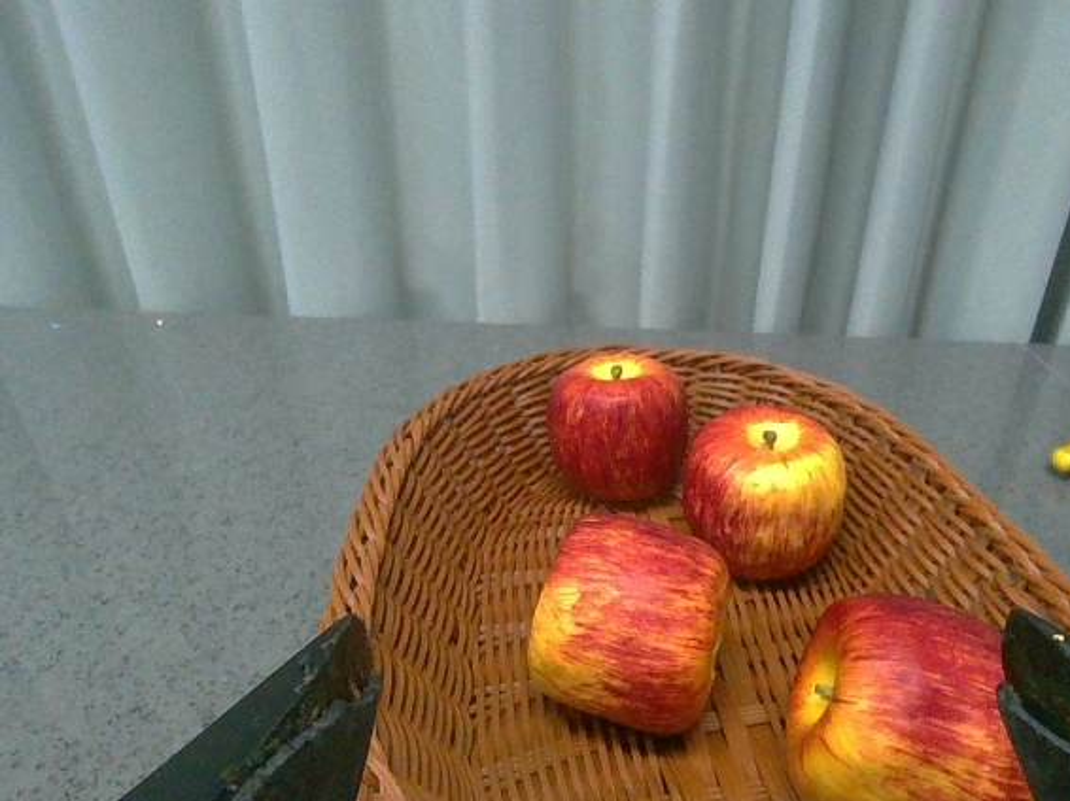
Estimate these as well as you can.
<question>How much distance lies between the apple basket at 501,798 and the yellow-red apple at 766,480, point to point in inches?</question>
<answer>5.9 in</answer>
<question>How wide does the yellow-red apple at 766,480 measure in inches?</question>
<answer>2.6 in</answer>
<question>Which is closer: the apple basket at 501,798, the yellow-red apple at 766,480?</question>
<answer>The apple basket</answer>
